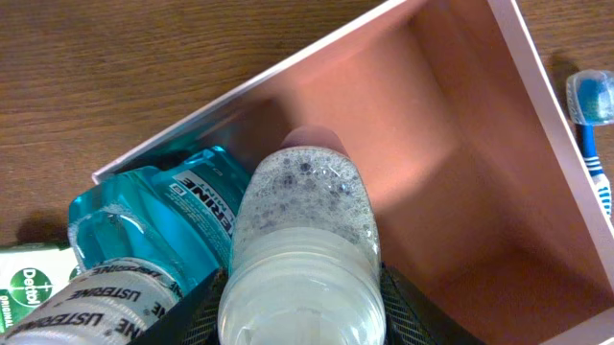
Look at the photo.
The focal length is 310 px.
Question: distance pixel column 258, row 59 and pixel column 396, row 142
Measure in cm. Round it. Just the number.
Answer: 11

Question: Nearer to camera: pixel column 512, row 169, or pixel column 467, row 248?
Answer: pixel column 512, row 169

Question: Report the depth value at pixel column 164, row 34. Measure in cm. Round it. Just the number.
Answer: 21

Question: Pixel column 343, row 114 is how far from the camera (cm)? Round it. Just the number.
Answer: 22

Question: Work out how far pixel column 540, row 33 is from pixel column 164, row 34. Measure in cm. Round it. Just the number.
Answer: 26

